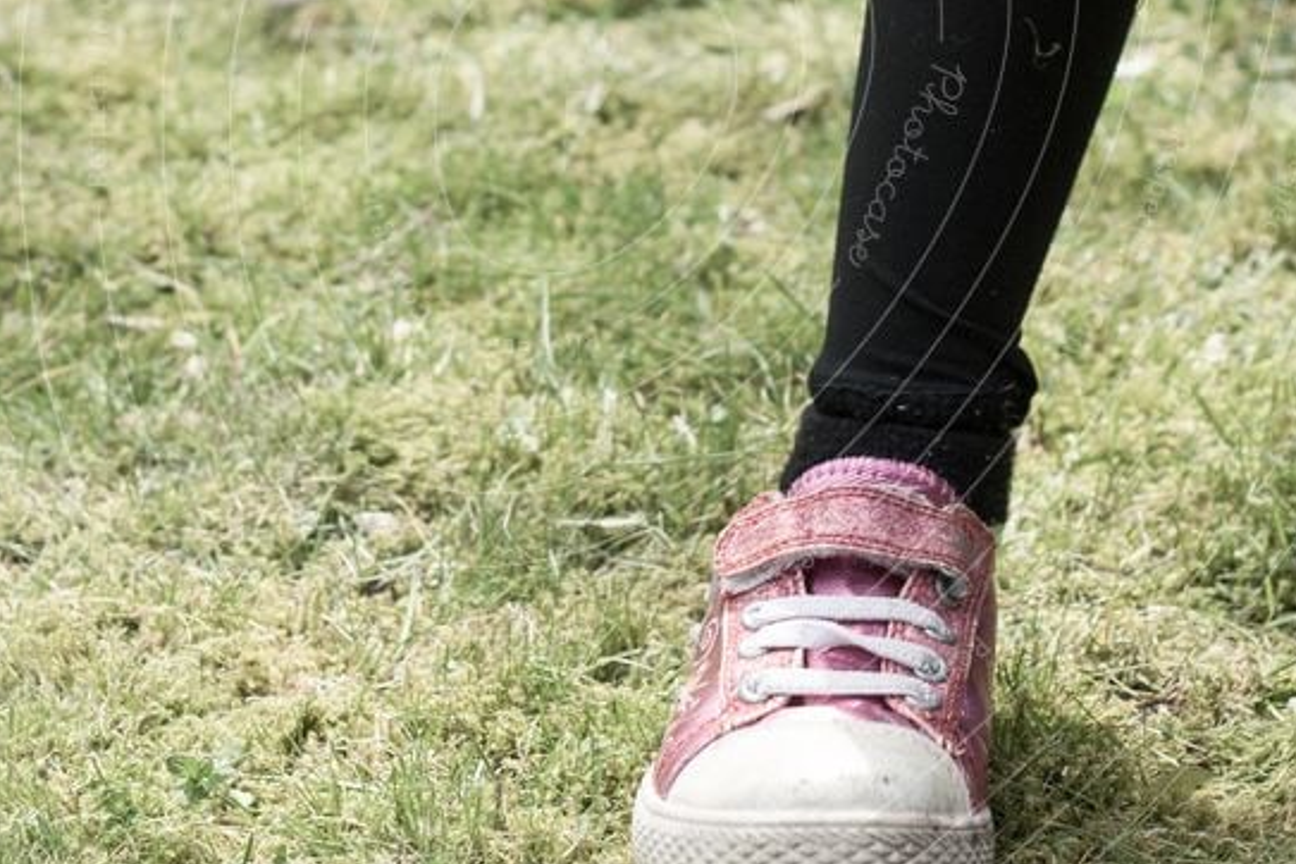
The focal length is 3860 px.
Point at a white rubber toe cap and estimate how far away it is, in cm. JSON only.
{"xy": [822, 769], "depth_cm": 80.6}
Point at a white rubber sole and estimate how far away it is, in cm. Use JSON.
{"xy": [812, 855], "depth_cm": 79.7}
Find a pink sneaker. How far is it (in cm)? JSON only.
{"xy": [836, 705], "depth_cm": 82.1}
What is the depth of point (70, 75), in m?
1.078
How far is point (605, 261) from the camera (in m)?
1.000
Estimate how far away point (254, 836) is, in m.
0.830
